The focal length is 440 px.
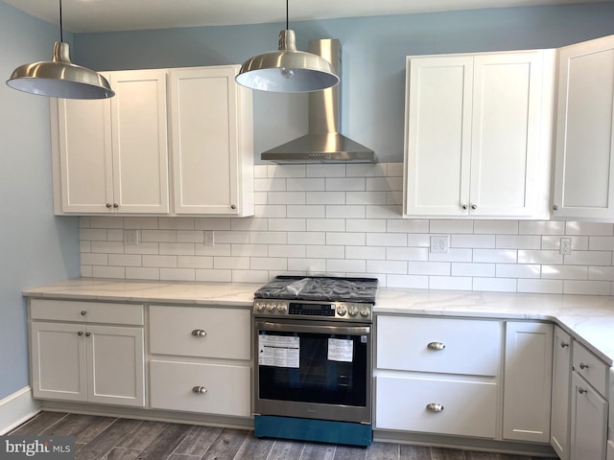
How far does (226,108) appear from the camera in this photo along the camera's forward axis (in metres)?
2.94

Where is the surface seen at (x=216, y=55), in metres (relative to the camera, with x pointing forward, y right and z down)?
(3.24, -0.66, -1.28)

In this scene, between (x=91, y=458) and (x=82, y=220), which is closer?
(x=91, y=458)

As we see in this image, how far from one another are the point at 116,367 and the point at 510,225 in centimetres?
278

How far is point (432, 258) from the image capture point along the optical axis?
3.08 m

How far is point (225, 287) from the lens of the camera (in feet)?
10.3

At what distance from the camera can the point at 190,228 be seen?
3.38m

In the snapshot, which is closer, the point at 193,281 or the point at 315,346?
the point at 315,346

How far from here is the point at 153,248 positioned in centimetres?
344

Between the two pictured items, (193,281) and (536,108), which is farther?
(193,281)

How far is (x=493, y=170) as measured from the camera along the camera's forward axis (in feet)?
8.70

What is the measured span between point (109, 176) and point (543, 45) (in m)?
3.03

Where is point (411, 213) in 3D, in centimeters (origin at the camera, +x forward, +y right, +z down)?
(276, 65, -10)

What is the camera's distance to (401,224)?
3.10 meters

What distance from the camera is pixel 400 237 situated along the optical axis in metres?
3.11

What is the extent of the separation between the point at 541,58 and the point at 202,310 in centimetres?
253

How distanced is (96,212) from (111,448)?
5.11 feet

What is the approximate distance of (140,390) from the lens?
291 cm

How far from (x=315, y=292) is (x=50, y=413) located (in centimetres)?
208

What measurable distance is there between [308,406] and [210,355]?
69 centimetres

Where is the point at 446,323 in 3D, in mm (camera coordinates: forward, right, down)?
(2564, 806, 540)
